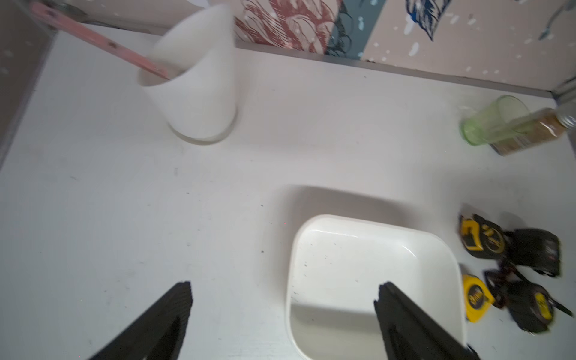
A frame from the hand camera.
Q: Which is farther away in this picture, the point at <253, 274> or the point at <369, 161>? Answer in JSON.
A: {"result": "point at <369, 161>"}
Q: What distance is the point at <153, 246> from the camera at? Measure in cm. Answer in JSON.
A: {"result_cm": 29.9}
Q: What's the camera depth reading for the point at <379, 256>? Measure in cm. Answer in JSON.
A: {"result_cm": 34.0}
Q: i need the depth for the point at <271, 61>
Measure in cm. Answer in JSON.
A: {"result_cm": 41.8}
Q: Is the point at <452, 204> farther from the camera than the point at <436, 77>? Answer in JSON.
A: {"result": false}
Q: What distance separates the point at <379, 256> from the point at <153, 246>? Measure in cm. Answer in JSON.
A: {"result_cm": 35.6}
